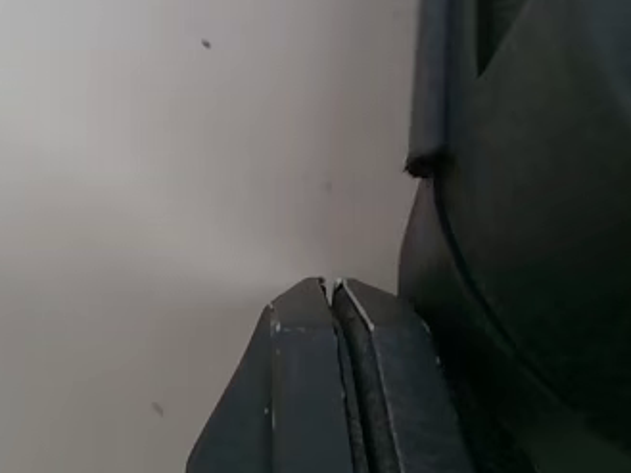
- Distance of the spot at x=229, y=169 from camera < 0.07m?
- no
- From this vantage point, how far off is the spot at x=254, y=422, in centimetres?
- It's roughly 6.6cm from the lens.
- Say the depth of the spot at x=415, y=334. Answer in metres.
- About 0.074m from the camera.
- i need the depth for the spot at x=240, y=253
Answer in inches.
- I'd estimate 4.1in.
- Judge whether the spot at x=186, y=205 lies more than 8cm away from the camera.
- yes
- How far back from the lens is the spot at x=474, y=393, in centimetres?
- Somewhere near 7.6cm.
